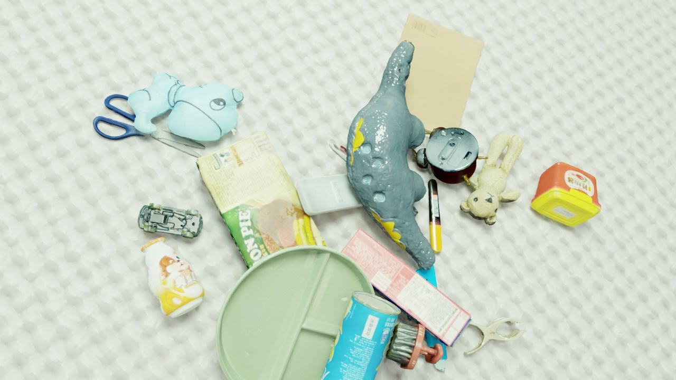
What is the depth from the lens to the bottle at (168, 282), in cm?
67.5
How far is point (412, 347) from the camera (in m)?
0.636
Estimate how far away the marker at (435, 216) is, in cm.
79.3
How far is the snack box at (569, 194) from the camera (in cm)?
81.2
